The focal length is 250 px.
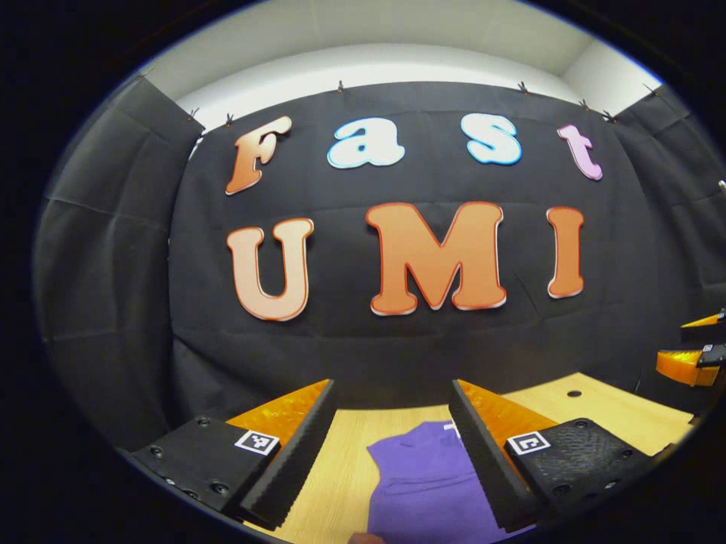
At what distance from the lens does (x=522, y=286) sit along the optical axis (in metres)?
0.561

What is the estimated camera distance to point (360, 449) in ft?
1.524

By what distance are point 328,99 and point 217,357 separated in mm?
1061

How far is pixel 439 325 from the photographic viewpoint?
1.976ft

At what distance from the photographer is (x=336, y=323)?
64.4 cm

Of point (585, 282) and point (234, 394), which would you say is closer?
point (585, 282)

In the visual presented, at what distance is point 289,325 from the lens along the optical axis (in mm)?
657

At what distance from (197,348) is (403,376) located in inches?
29.58

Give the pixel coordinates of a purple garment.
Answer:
[423,484]

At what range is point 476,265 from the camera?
1.851 feet

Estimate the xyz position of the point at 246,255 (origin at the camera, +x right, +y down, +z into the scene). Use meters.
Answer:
(-0.347, -0.058, 0.655)

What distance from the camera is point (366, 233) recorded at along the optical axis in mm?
613

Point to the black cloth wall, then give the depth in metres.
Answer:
[399,341], 0.620 metres

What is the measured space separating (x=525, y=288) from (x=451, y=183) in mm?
390

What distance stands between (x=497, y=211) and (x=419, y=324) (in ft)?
1.306

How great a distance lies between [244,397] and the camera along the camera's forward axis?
0.719m

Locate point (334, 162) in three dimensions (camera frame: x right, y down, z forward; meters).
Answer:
(-0.086, -0.346, 0.607)

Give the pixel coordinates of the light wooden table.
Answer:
(347, 461)
